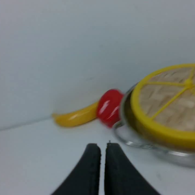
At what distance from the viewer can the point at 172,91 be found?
1.521ft

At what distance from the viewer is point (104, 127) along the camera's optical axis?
0.568 meters

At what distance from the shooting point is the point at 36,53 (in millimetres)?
541

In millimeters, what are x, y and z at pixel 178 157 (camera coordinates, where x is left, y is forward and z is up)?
(-135, 409, -100)

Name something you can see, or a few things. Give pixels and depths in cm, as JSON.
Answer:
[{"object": "pot", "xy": [193, 159], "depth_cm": 39.0}]

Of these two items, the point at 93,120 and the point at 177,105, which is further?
the point at 93,120

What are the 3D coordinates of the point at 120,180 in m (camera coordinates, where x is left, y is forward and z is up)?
(-0.008, 0.081, -0.028)

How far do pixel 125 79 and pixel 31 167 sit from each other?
0.302m

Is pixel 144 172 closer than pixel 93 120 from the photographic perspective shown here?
Yes

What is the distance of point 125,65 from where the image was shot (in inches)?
23.40

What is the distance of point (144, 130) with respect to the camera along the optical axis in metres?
0.433

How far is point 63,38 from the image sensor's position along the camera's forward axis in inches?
20.95

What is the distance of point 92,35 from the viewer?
21.22 inches

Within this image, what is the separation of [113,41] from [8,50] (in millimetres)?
231

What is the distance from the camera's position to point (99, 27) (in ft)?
1.745

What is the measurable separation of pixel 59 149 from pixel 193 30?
16.14 inches

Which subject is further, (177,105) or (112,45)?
(112,45)

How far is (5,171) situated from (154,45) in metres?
0.434
